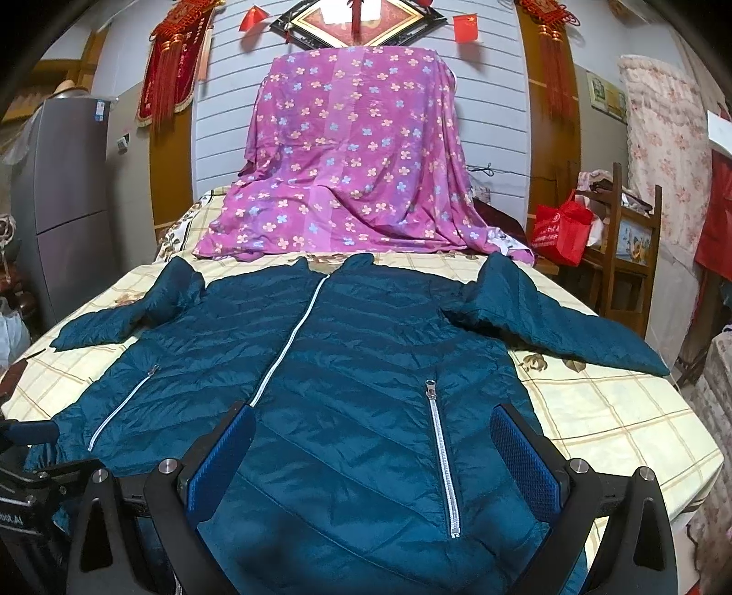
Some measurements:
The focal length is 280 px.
1. Could you estimate how far the red bag located at [562, 229] is from the camera? Tell me briefly.
37.5in or so.
2. How much distance separates the camera from the purple flowered cloth located at [357, 159]? Answer in a sentence.
I'd estimate 40.7in.
3. I want the one farther from the camera, the spot at [277, 250] or the spot at [538, 175]. Answer in a sentence.
The spot at [538, 175] is further away.
4. How much distance separates the camera from the spot at [536, 444]? Tell me briefly.
2.9in from the camera.
